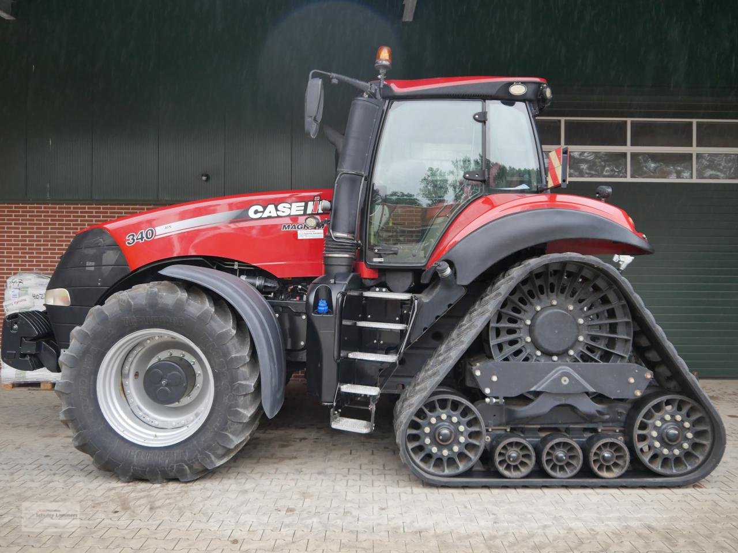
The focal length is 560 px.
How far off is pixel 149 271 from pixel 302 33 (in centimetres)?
497

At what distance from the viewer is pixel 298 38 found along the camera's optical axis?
319 inches

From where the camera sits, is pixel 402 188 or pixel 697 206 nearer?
pixel 402 188

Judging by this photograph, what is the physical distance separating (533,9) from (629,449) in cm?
648

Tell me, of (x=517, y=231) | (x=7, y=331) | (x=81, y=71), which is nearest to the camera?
(x=517, y=231)

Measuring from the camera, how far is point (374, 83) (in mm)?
4273

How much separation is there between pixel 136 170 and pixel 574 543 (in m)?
7.26

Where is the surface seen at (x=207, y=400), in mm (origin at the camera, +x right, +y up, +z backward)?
(-1168, -897, -4035)

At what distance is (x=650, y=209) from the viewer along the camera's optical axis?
816 cm

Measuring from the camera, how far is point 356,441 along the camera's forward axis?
495 cm

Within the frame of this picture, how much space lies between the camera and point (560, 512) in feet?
11.5

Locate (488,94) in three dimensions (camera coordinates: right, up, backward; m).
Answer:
(0.89, 1.36, -4.16)

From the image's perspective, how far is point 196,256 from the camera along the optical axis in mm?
4574

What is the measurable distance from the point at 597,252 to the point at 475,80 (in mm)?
1609

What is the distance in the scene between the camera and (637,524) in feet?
11.0

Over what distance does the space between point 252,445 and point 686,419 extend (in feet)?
11.0

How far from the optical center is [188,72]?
8016mm

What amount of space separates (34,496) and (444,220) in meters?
3.36

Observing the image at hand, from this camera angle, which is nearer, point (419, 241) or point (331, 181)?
point (419, 241)

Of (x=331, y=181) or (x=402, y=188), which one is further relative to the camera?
(x=331, y=181)

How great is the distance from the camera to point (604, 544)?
3.13 metres

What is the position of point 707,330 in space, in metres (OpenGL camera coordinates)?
(4.93, -0.79, -8.15)

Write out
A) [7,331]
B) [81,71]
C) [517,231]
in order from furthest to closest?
[81,71]
[7,331]
[517,231]
